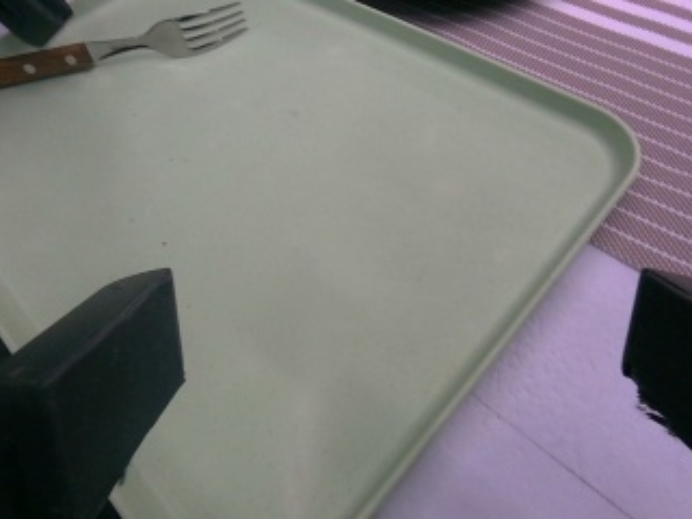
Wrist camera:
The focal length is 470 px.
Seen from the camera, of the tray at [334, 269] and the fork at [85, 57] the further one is the fork.
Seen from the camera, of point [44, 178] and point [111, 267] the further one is point [44, 178].
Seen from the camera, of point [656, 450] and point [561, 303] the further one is point [561, 303].
